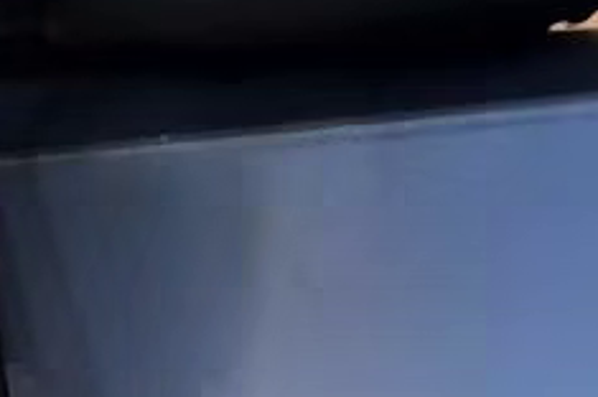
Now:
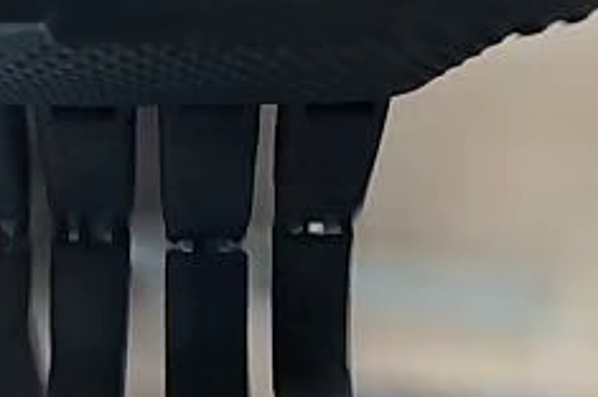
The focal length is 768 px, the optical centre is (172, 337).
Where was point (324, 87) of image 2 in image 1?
on the gripper
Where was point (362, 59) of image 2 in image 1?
on the gripper
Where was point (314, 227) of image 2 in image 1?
moved
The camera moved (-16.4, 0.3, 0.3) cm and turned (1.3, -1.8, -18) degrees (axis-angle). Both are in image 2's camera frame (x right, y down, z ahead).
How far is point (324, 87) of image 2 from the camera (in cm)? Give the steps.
Same point in image 1: it moves with the camera, so can't triangulate
Depth by eye ≈ 7.6 cm
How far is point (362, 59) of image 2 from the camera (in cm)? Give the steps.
Same point in image 1: it moves with the camera, so can't triangulate
Depth by eye ≈ 6.6 cm
